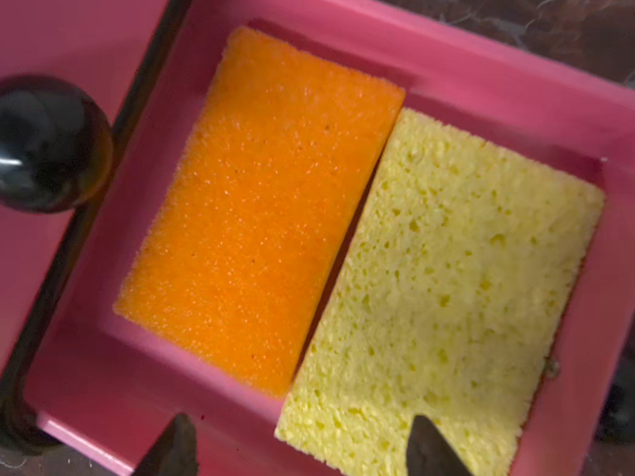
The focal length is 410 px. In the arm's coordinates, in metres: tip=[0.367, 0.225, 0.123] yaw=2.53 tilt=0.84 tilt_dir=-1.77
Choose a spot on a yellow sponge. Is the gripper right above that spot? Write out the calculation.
Yellow sponge: at (476, 225)
Going straight down, the gripper lands at: (362, 399)
Offset right in the picture ≈ 0.043 m
Offset up in the picture ≈ 0.056 m
Picture right, in the arm's axes = (cos(yaw), sin(yaw)) = (cos(2.53), sin(2.53)) = (-0.819, 0.574)
Picture up, in the arm's axes = (-sin(yaw), cos(yaw)) = (-0.574, -0.819)
Move = offset right × picture right + offset up × picture up = 0.043 × (-0.819, 0.574) + 0.056 × (-0.574, -0.819) = (-0.067, -0.021) m
Target = tip + move = (0.367, 0.225) + (-0.067, -0.021) = (0.300, 0.204) m
Length of the move = √((-0.067)² + (-0.021)²) = 0.070 m
Lined up (within 0.02 m)? 0.070 ≥ 0.02, so no
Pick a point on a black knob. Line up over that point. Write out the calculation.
Black knob: at (37, 134)
Going straight down, the gripper lands at: (362, 399)
Offset right in the picture ≈ -0.041 m
Offset up in the picture ≈ 0.058 m
Picture right, in the arm's axes = (cos(yaw), sin(yaw)) = (cos(2.53), sin(2.53)) = (-0.819, 0.574)
Picture up, in the arm's axes = (-sin(yaw), cos(yaw)) = (-0.574, -0.819)
Move = offset right × picture right + offset up × picture up = -0.041 × (-0.819, 0.574) + 0.058 × (-0.574, -0.819) = (0.000, -0.071) m
Target = tip + move = (0.367, 0.225) + (0.000, -0.071) = (0.367, 0.154) m
Length of the move = √(0.000² + (-0.071)²) = 0.071 m
Lined up before the move (within 0.02 m)? 0.071 ≥ 0.02, so no
